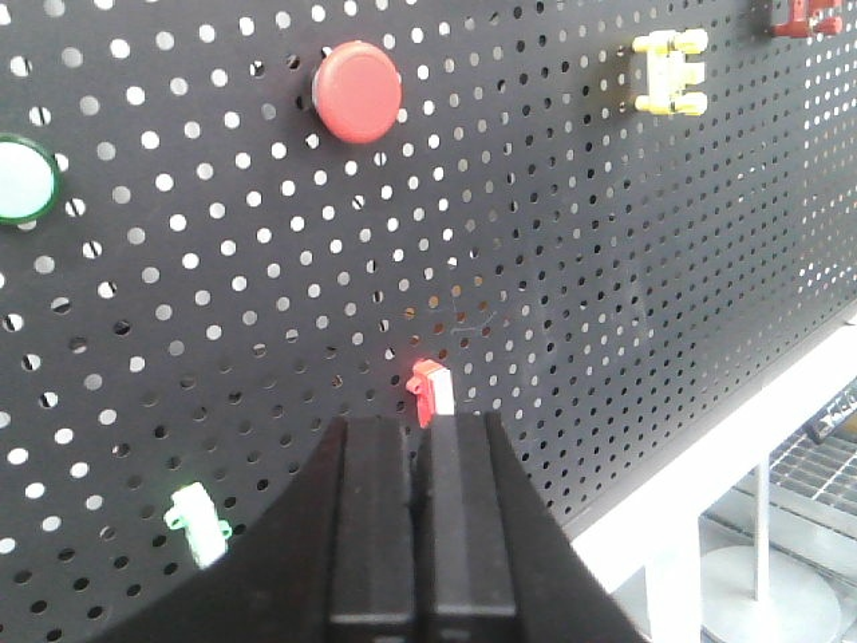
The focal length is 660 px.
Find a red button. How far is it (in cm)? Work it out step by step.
Position in the image: (355, 83)
Opposite edges: (324, 59), (391, 126)
Apparent size = sqrt((391 - 324)^2 + (126 - 59)^2) = 95 px
Real size ≈ 3.7 cm
Distance = focal length * real size / apparent size = 660 * 3.7 / 95 = 25.7 cm
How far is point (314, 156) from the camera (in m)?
0.28
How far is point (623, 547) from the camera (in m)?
0.47
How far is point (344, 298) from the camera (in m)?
0.30
